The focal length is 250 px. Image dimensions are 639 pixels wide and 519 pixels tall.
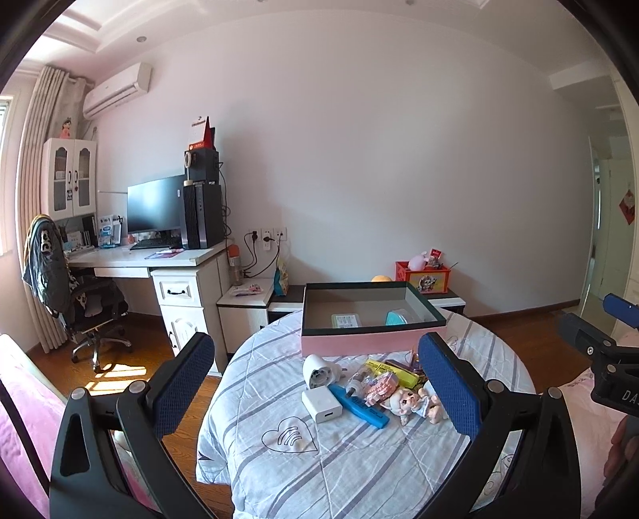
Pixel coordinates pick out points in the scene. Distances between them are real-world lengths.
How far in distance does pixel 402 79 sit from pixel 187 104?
1.555m

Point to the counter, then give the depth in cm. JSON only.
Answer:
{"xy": [359, 458], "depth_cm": 21.0}

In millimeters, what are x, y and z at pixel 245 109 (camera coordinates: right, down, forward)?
(-465, -1031, 1372)

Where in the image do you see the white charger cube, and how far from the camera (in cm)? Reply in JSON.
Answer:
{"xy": [322, 405], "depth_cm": 28.2}

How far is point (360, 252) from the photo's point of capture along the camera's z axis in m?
1.582

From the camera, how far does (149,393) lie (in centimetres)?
6.0

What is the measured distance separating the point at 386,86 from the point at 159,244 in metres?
1.850

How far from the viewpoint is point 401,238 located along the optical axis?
155.5 centimetres

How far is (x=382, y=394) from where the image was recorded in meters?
0.281

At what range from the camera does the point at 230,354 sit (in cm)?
137.5

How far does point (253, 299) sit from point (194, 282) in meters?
0.350

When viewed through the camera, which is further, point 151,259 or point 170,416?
point 151,259

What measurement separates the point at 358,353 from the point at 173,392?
15.46 inches

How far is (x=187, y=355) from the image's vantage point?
0.271 feet

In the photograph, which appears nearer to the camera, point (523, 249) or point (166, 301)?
point (166, 301)

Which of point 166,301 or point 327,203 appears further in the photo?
point 327,203

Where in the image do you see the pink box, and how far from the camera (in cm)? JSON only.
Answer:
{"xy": [371, 343], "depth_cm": 41.5}

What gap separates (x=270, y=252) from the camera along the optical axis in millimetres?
1577

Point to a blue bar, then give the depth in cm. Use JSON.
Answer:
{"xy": [359, 405], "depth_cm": 28.5}

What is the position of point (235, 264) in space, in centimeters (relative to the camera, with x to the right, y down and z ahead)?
(-49.7, 1.0, 149.6)

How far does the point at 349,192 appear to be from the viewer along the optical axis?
149.5 centimetres
